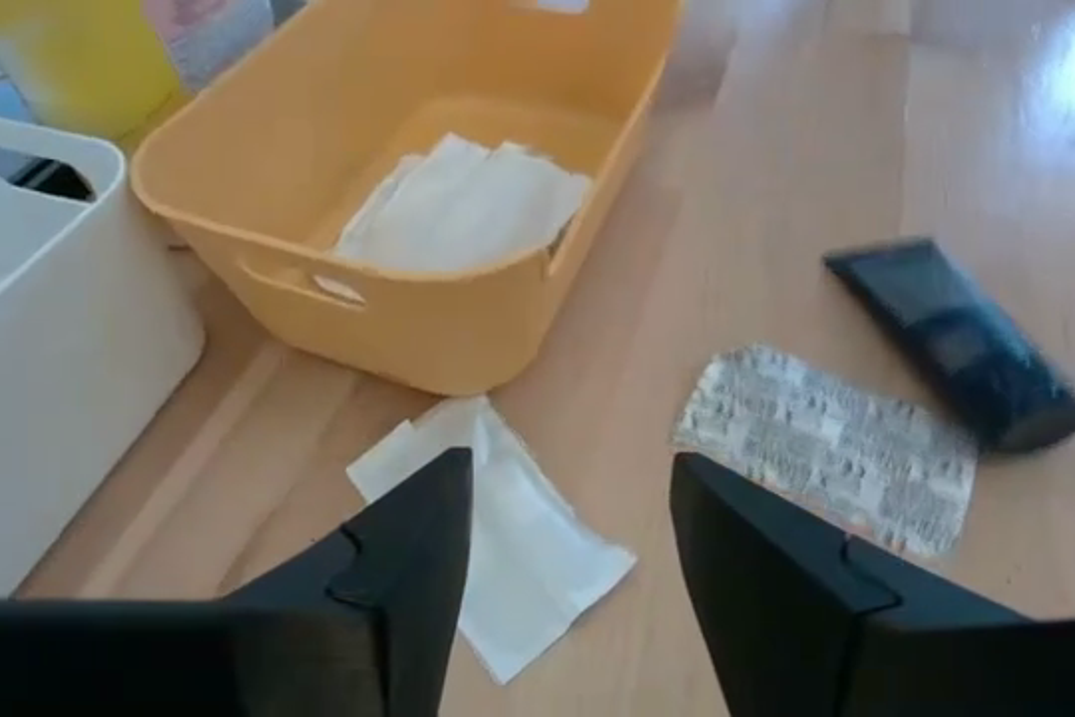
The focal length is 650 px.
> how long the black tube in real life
9.8 centimeters
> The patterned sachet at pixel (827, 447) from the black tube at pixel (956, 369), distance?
5.2 centimeters
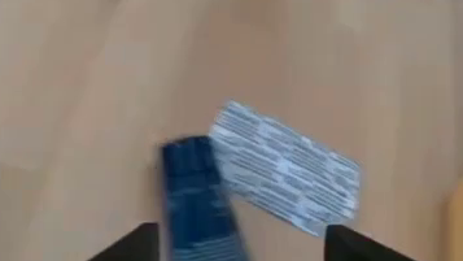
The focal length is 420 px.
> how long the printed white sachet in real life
9.3 centimeters
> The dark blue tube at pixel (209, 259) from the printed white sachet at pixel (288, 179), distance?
7.0 centimeters
